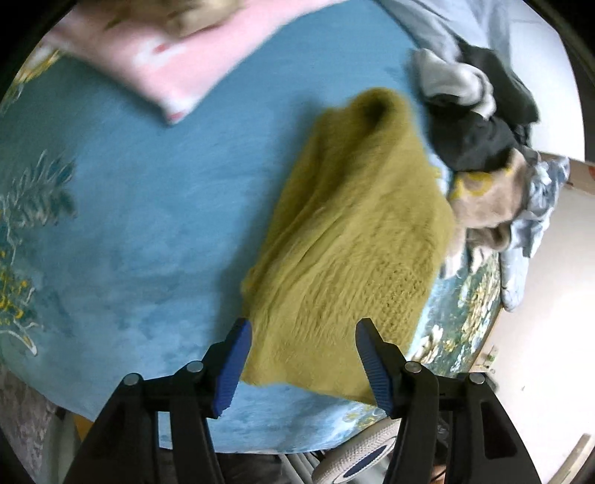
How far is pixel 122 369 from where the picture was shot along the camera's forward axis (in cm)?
16.6

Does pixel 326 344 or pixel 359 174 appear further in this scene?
pixel 326 344

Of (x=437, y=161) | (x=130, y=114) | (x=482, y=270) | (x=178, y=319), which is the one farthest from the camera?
(x=482, y=270)

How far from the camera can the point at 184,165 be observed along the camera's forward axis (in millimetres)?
162

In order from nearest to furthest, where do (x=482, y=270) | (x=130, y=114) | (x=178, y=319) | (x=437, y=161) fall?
(x=130, y=114), (x=178, y=319), (x=437, y=161), (x=482, y=270)

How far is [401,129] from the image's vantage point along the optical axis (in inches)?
6.31

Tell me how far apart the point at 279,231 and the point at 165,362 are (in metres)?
0.180

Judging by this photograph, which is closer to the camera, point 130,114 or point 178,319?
point 130,114

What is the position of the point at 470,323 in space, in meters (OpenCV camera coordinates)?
(0.564, 0.216, 0.578)

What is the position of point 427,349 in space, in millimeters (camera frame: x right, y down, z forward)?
(304, 218, 452)

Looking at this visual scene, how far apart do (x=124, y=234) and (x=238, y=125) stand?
13.8 cm

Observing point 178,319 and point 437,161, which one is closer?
point 178,319

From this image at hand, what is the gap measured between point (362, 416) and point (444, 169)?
524 millimetres

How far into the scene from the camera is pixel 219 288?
0.203 metres

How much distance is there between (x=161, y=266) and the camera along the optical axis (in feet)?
0.565

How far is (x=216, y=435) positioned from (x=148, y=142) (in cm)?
36.6

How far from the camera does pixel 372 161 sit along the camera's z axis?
0.166m

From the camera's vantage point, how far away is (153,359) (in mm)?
182

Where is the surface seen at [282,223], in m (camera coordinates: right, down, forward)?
(-0.016, -0.031, 0.205)

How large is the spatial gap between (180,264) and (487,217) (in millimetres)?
499

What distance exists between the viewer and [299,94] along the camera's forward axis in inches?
7.52

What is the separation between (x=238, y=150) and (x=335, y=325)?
18.6cm

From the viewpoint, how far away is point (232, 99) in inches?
6.42
